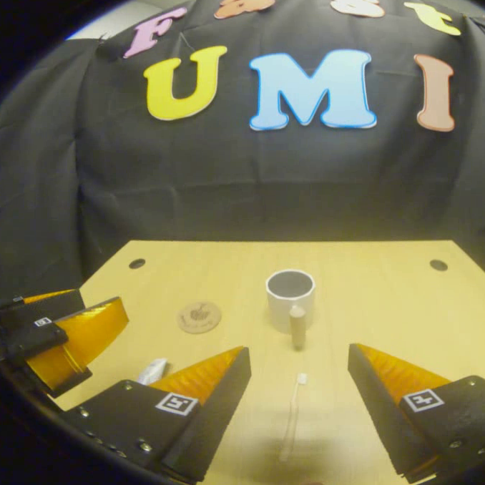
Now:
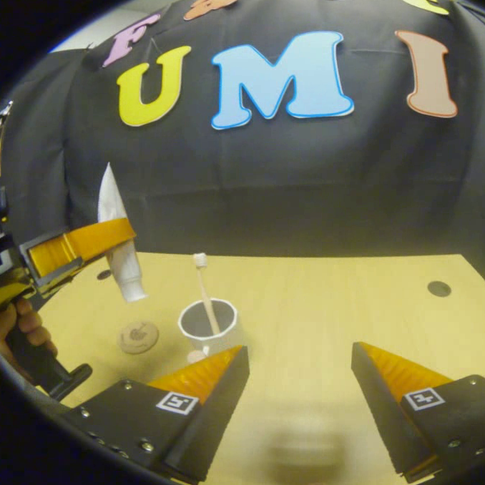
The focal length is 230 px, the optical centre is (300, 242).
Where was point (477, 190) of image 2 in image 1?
[465, 189]
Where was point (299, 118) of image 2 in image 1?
[331, 127]
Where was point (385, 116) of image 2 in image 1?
[400, 129]
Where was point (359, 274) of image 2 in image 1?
[377, 254]
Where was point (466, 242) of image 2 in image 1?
[456, 230]
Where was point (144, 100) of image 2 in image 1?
[177, 95]
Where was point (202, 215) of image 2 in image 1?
[236, 206]
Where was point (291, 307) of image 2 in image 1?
[333, 280]
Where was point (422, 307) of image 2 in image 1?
[424, 280]
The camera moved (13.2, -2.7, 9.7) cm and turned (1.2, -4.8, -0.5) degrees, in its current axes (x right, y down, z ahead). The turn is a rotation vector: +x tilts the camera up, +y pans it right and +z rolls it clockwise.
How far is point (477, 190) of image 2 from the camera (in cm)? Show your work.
Same point in image 1: (465, 189)
Lens distortion: too large to triangulate
Depth ≈ 44.4 cm
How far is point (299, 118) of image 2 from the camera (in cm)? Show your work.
Same point in image 1: (331, 127)
Lens distortion: too large to triangulate
Depth ≈ 44.1 cm
